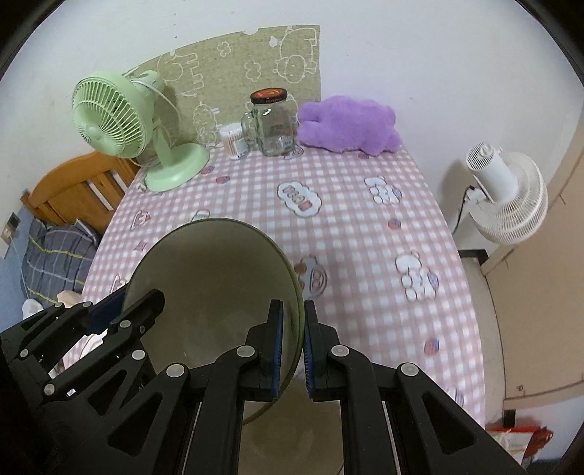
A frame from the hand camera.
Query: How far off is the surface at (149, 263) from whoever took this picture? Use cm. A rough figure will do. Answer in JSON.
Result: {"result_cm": 14}
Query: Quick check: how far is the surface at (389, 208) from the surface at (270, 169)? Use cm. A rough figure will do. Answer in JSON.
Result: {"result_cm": 24}
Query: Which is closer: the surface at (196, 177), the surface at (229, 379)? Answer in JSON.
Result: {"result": "surface at (229, 379)"}
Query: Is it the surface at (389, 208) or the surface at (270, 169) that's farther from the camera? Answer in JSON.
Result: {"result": "surface at (270, 169)"}
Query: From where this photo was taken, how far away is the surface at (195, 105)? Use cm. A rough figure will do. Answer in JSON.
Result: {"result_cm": 43}
